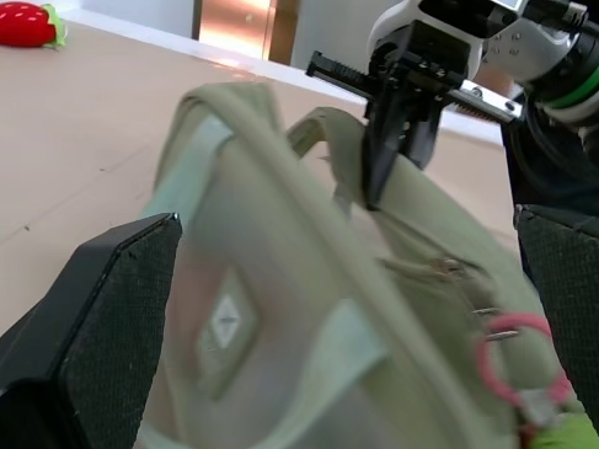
The range from the camera to the spot at pixel (97, 299) is 6.7cm.
The camera sees the spot at pixel (560, 320) at a depth of 8.6cm.
Of the spot at pixel (415, 208) and the spot at pixel (57, 322), the more remote from the camera is the spot at pixel (415, 208).
Between the spot at pixel (210, 407) and the spot at pixel (394, 319), the one that comes first in depth is the spot at pixel (394, 319).
From the viewpoint of this photo, the spot at pixel (347, 137) is 26.4cm away.
The spot at pixel (57, 322) and the spot at pixel (415, 208) are 19.6cm apart.
